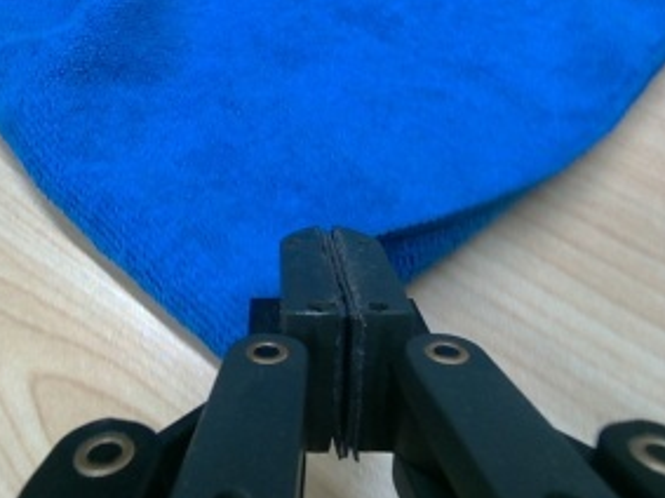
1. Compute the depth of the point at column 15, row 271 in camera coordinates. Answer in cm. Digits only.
14.3
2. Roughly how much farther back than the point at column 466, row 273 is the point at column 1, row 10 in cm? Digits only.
5.0
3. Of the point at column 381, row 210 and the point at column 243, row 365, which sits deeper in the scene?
point at column 381, row 210
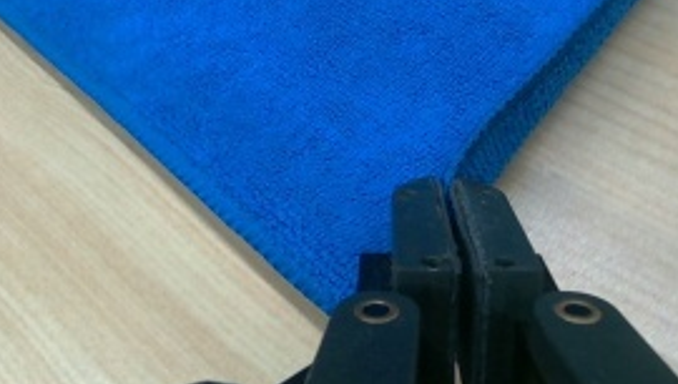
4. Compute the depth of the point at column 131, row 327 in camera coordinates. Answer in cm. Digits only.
14.8
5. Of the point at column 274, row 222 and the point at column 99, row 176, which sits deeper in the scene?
point at column 99, row 176
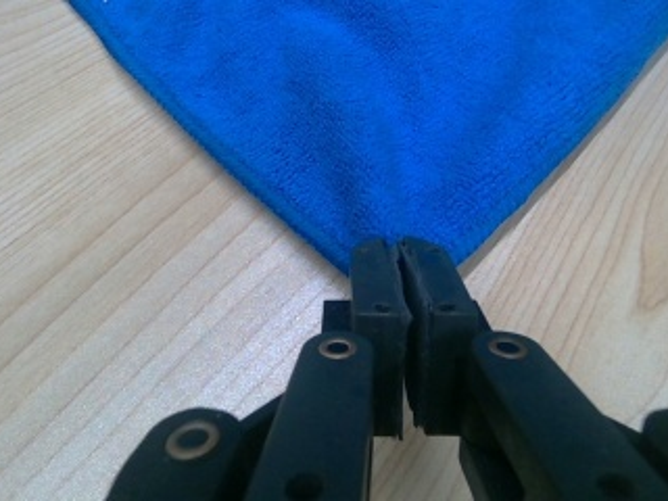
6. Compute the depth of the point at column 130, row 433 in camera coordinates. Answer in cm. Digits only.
11.2
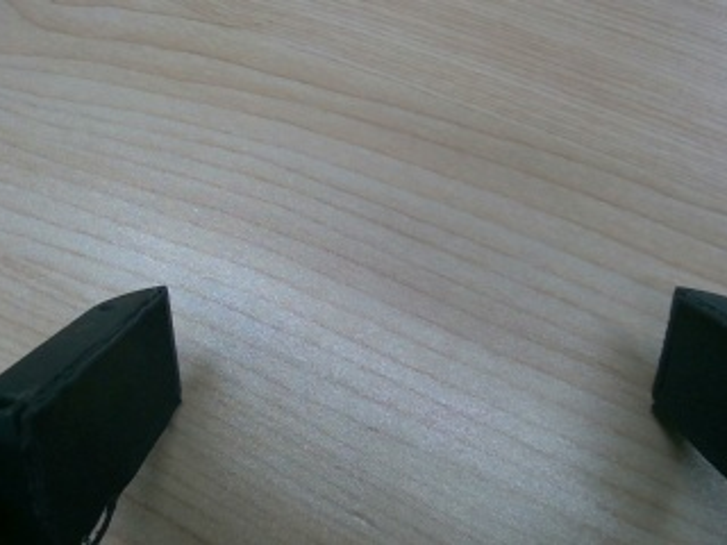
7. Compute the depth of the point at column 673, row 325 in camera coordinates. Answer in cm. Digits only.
8.0
